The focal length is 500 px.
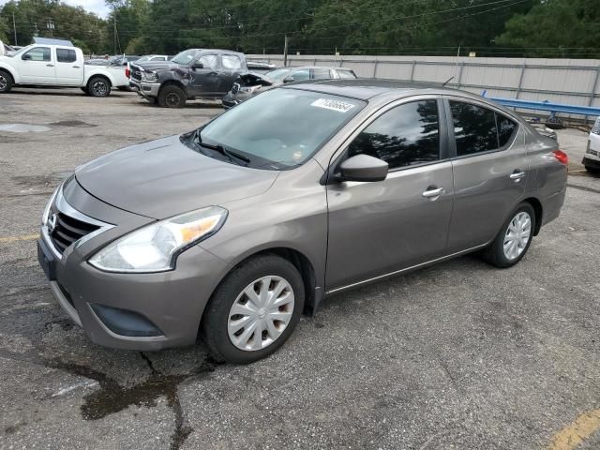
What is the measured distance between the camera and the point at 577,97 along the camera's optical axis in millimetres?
21844

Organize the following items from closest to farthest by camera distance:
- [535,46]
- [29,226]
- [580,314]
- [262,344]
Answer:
[262,344]
[580,314]
[29,226]
[535,46]

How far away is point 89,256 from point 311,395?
1386 millimetres

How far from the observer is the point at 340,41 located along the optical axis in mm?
60438

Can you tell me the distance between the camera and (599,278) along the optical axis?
4.67 meters

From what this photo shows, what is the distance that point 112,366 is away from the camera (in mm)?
2855

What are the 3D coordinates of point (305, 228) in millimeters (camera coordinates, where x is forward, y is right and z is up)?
(2957, 30, -19)

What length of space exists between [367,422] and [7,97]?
54.5 ft

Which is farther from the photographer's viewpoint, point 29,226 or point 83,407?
point 29,226

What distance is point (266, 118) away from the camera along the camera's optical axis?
12.2ft

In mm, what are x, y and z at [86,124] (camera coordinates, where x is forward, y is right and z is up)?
(11664, -4946, 2337)

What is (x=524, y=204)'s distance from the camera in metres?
4.60

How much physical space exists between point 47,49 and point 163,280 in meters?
17.3

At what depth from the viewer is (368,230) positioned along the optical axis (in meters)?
3.30

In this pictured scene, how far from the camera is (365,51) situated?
56.4m

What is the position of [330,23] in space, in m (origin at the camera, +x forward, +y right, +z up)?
(60.62, 3.67, 24.24)

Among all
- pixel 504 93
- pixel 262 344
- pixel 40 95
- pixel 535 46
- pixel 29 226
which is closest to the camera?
pixel 262 344

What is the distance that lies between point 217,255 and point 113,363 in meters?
0.94

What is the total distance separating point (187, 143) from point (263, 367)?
1.76 metres

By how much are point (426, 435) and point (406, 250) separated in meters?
1.40

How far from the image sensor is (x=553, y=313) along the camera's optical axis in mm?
3953

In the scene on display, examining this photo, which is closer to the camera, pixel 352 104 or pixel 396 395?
pixel 396 395

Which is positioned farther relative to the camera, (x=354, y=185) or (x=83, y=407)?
(x=354, y=185)
